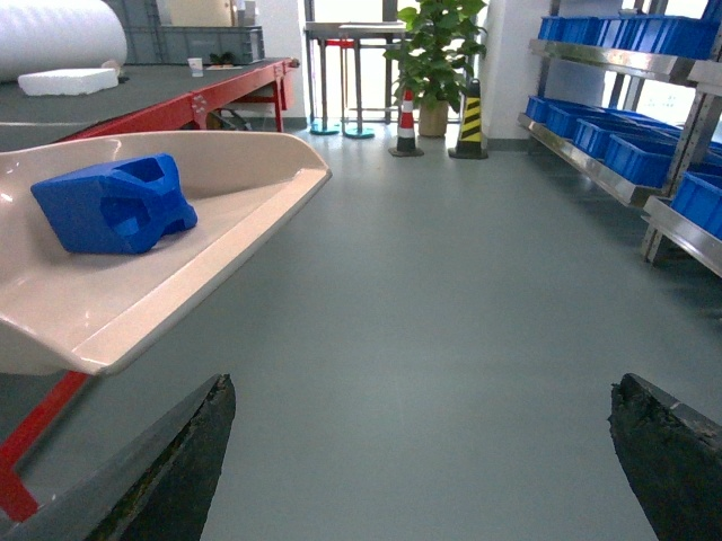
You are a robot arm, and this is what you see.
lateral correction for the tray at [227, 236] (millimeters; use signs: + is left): 87
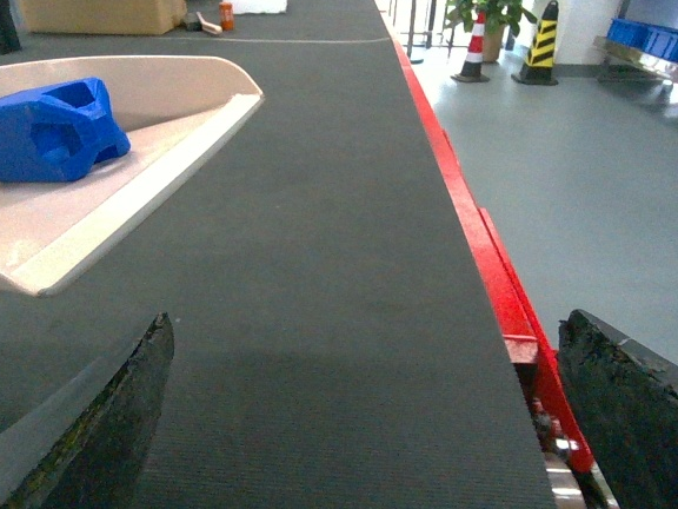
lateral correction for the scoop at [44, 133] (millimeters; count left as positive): 161
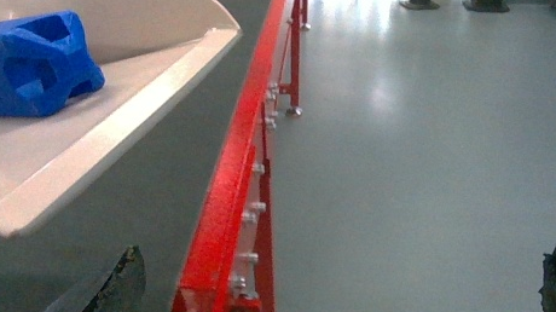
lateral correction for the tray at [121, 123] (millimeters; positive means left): 85
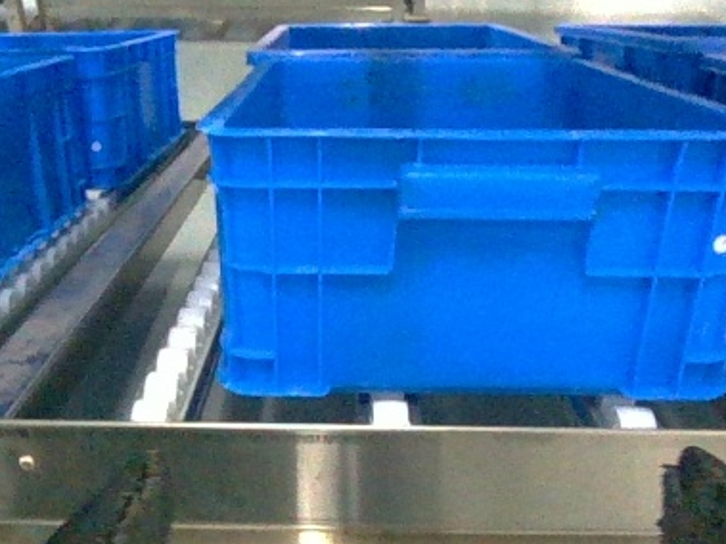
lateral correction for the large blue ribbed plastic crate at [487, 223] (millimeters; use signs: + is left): -79
